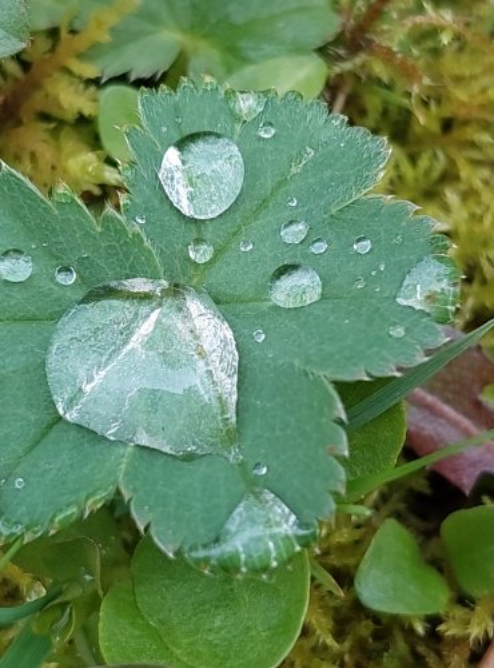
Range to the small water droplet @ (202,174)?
8 centimetres.
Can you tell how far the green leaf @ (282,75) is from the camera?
9 centimetres.
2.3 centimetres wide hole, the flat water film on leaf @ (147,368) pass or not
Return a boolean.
True
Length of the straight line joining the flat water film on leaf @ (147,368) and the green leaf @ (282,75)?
3 centimetres.
